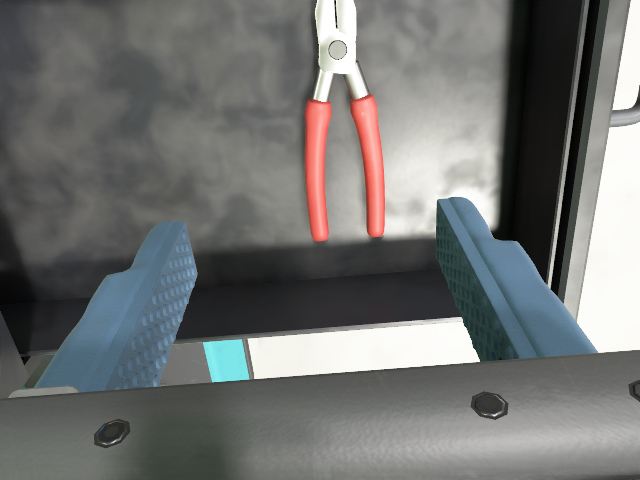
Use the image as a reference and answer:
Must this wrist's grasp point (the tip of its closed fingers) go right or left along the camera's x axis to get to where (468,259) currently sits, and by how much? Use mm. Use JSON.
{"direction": "right", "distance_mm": 38}

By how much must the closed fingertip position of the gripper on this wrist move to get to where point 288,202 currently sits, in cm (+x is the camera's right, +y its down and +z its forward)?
(-2.1, -2.6, 21.6)

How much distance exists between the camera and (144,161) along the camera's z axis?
14.34 inches

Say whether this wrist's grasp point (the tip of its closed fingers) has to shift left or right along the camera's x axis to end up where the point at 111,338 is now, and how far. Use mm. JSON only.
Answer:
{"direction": "left", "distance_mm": 42}

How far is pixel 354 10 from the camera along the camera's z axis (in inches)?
12.22

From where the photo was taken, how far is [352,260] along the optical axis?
0.40 m

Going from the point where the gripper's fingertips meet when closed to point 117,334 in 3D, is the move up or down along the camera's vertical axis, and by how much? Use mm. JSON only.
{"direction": "down", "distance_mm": 21}

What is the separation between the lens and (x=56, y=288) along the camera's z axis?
410 mm

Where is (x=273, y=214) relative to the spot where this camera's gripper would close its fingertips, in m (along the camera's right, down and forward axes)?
(-0.032, -0.018, 0.220)

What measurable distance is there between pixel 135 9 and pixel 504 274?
295 mm

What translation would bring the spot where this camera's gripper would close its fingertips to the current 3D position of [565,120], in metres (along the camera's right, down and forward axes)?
(0.139, -0.066, 0.128)

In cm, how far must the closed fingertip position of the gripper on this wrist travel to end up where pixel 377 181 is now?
20.4

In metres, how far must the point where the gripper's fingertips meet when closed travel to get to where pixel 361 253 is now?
0.24

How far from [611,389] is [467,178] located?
1.043 feet

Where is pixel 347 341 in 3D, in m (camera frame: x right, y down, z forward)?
(0.066, 0.244, 1.263)

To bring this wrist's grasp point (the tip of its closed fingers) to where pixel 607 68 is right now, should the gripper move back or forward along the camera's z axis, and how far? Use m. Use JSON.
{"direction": "forward", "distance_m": 0.103}

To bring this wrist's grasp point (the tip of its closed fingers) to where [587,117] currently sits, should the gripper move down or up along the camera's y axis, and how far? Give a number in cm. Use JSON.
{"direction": "up", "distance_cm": 6.5}

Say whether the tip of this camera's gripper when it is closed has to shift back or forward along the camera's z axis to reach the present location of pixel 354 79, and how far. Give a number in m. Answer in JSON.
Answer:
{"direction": "forward", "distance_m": 0.166}

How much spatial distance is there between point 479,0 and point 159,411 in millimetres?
324

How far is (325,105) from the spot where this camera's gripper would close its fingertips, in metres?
0.19
